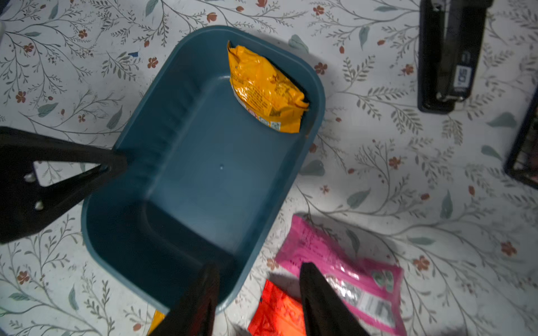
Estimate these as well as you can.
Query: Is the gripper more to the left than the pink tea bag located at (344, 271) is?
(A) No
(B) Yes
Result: (B)
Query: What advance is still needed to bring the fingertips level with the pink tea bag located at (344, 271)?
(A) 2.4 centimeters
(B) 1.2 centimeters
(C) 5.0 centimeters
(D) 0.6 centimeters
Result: (C)
